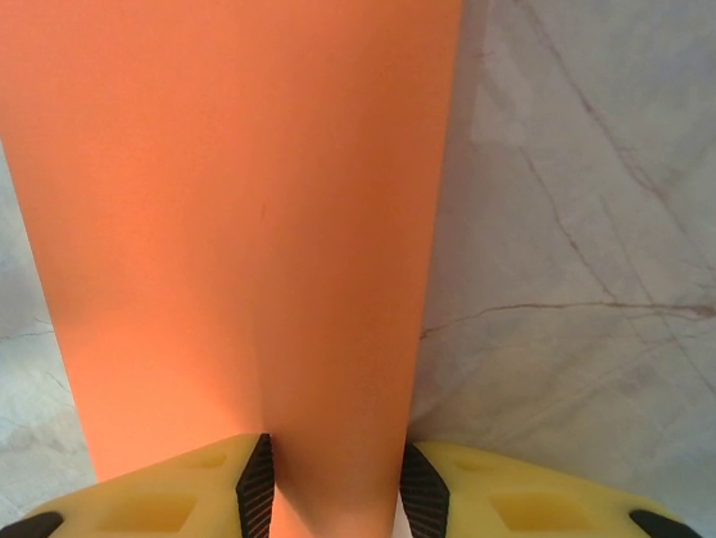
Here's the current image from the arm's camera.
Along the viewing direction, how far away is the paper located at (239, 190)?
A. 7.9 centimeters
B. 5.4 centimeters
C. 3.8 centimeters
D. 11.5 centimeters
A. 7.9 centimeters
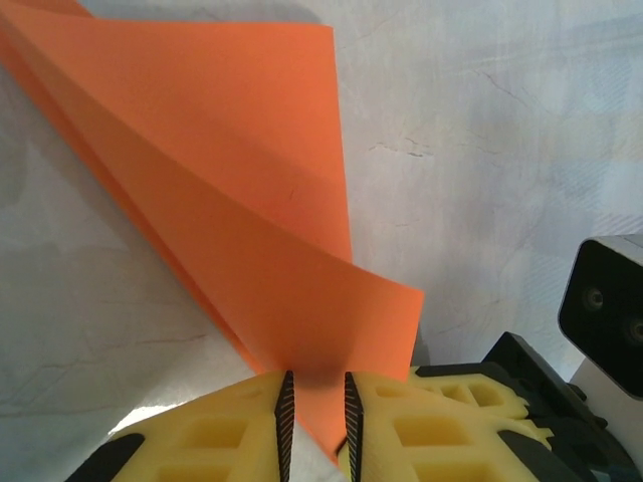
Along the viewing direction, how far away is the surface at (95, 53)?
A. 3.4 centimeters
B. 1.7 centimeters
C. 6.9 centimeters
C. 6.9 centimeters
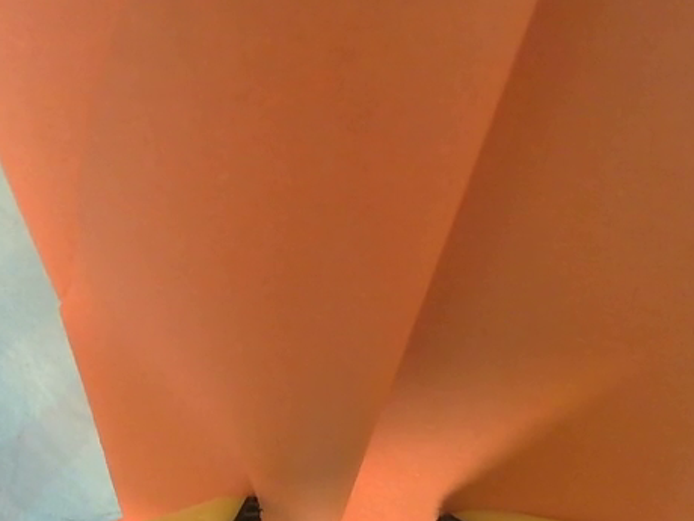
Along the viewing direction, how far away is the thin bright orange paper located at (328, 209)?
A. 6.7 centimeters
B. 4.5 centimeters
A. 6.7 centimeters
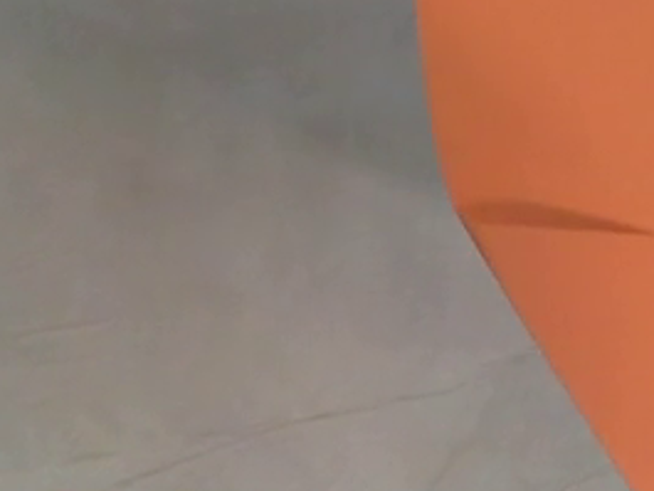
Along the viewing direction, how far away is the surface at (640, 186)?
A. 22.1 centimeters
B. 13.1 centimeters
B. 13.1 centimeters
